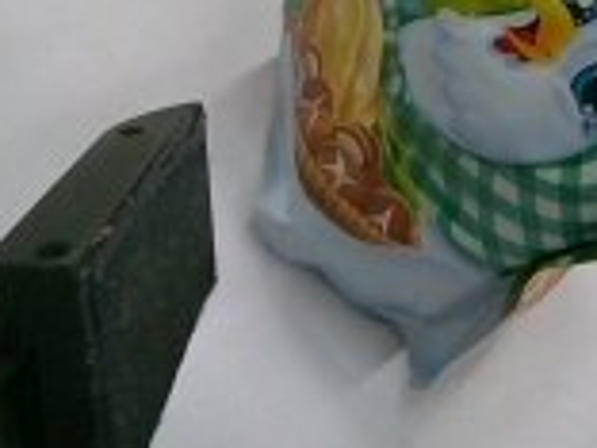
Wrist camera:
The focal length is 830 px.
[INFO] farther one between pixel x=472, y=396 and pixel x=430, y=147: pixel x=472, y=396
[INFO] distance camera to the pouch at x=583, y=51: 13 centimetres
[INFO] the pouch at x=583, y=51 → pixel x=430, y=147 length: 3 centimetres
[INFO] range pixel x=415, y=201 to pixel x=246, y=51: 8 centimetres
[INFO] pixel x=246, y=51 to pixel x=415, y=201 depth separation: 6 centimetres
